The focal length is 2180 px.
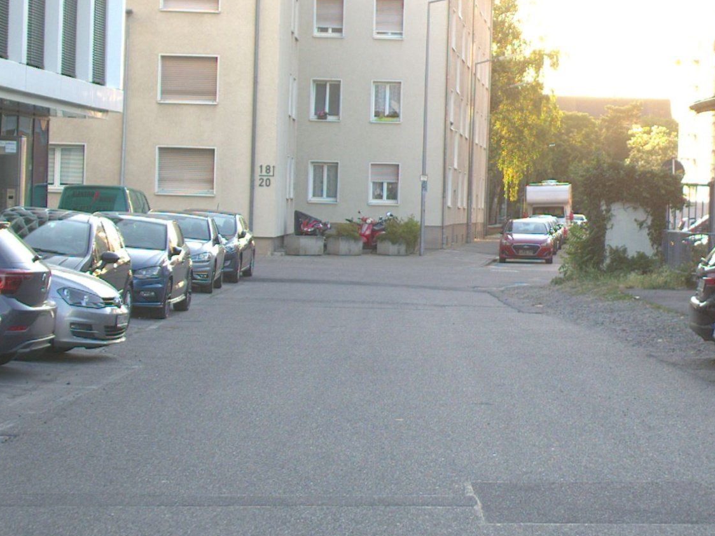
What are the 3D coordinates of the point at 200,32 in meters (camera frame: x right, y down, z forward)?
(-4.72, -7.05, 65.85)

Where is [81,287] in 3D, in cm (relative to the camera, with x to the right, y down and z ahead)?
(-275, 19, 2185)

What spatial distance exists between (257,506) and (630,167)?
3701 cm

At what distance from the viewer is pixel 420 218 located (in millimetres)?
71426

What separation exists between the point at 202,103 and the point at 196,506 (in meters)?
55.1

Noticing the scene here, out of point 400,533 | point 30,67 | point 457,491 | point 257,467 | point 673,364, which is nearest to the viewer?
point 400,533

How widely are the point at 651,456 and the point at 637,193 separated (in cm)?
3430

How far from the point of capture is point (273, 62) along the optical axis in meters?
65.9

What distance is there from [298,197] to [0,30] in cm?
3020

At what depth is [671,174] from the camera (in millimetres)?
47650

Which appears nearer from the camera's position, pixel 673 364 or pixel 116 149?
pixel 673 364

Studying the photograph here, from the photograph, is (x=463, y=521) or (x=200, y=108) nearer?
(x=463, y=521)

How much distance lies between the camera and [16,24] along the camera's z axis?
39015 mm

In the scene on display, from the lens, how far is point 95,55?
148 ft

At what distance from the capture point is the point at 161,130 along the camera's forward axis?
217ft

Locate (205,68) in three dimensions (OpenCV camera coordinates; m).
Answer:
(-4.60, -5.98, 66.16)

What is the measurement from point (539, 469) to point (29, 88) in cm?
2828

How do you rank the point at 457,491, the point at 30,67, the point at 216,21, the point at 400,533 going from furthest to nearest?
the point at 216,21 > the point at 30,67 > the point at 457,491 > the point at 400,533

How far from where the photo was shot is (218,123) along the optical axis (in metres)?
65.9

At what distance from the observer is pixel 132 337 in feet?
73.3

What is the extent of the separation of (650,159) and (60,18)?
1348cm

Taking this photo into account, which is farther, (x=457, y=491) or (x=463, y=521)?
(x=457, y=491)

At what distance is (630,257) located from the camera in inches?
1880
